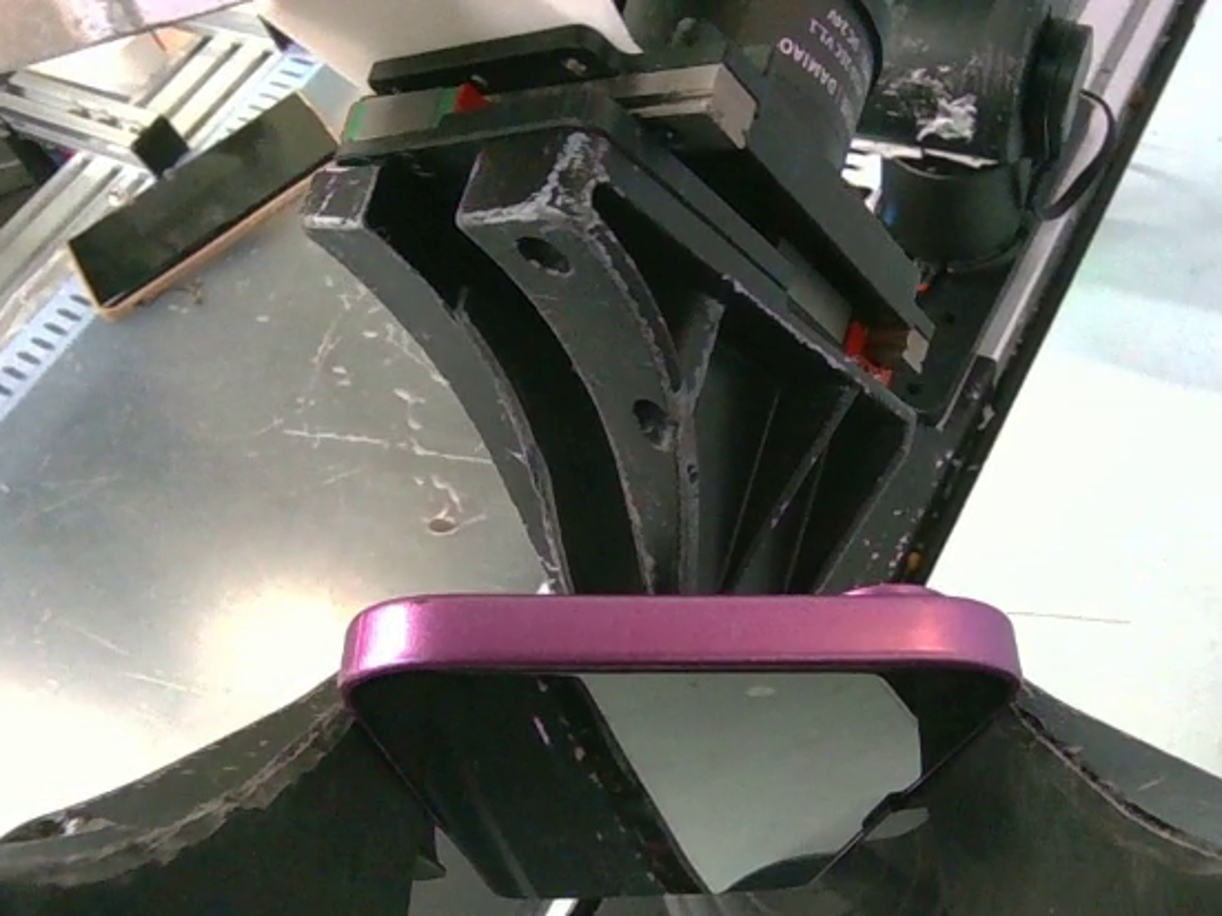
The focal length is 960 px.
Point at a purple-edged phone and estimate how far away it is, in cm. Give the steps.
Location: (648, 744)
Endpoints: (383, 748), (971, 739)
Span in pixels = √((971 − 383)² + (748 − 739)²) = 588 px
Real span ≈ 6.9 cm
Distance = focal length × real span / span in pixels = 960 × 6.9 / 588 = 11.3 cm
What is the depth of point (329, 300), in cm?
50.1
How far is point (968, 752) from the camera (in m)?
0.12
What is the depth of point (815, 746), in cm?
10.9
